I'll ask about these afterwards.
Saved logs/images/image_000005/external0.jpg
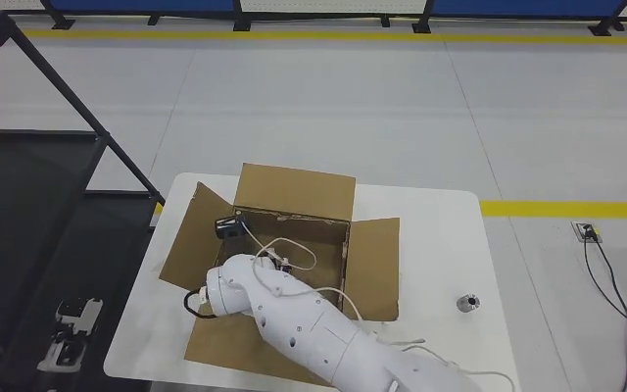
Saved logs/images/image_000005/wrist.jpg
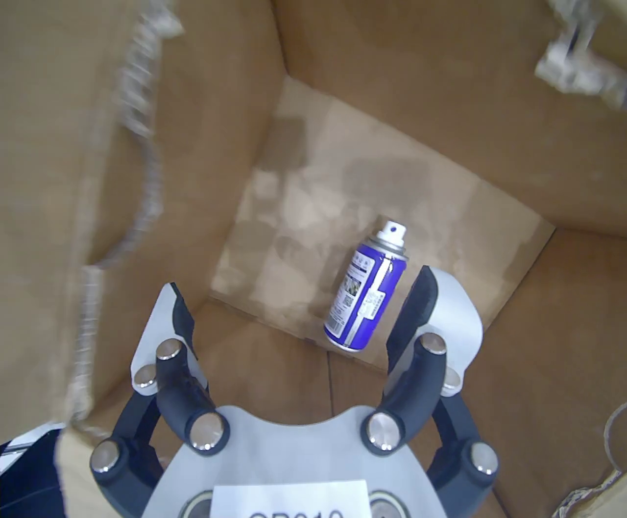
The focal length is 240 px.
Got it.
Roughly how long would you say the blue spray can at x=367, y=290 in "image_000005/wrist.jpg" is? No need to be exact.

12 centimeters

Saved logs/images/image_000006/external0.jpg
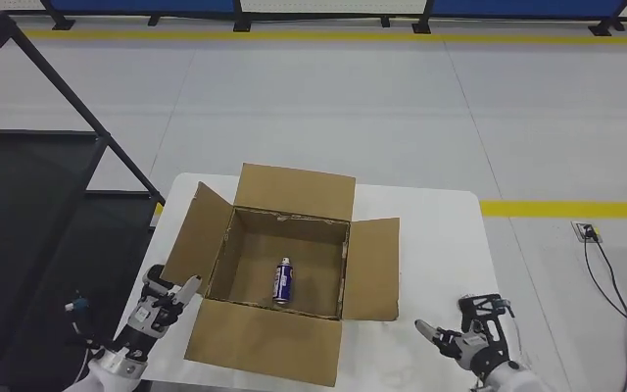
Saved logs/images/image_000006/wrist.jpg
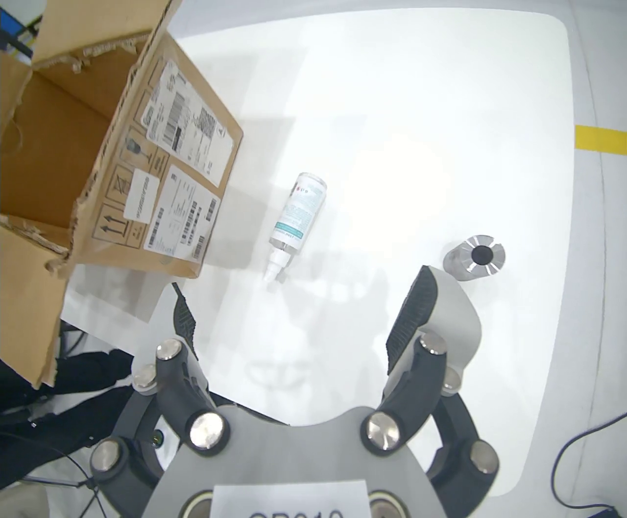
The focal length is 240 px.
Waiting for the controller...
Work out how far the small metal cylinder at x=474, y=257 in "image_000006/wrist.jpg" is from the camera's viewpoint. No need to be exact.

21 centimeters

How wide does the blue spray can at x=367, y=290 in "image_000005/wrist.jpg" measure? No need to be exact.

4 centimeters

